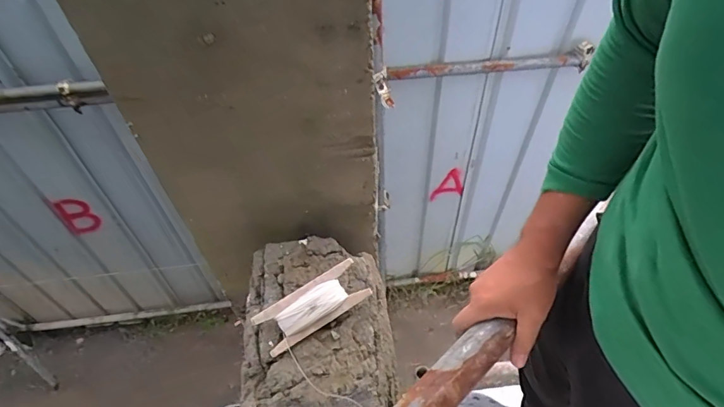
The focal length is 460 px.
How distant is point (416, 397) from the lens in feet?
1.59

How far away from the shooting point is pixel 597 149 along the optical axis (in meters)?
0.47

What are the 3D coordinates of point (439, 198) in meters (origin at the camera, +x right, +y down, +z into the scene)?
(0.417, -0.029, 2.463)

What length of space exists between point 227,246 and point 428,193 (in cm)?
172.5

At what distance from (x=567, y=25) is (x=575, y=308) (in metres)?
1.46

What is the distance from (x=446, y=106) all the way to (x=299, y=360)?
1610mm

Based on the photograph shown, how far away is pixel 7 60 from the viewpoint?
181.6 cm

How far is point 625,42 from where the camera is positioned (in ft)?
1.36

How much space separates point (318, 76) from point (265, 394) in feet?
1.25

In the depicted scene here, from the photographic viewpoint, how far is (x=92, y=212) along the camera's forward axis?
2518mm

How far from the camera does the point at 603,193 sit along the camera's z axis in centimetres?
48.4

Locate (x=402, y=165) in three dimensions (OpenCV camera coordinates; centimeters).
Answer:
(19.4, -18.2, 218.3)

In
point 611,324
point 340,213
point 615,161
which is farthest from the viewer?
point 340,213

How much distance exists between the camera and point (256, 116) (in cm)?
57.2

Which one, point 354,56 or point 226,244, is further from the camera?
point 226,244

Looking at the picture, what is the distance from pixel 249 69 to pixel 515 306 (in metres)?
0.41

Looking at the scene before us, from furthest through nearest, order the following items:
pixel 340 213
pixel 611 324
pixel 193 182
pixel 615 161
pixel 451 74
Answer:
pixel 451 74, pixel 340 213, pixel 193 182, pixel 615 161, pixel 611 324

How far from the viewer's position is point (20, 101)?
6.013ft

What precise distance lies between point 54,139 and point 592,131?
2273 mm

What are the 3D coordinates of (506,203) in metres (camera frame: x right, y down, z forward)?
(0.822, -0.002, 2.594)

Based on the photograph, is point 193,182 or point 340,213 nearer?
point 193,182

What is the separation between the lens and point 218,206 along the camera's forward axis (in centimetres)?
71.7

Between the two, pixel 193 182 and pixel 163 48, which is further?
pixel 193 182
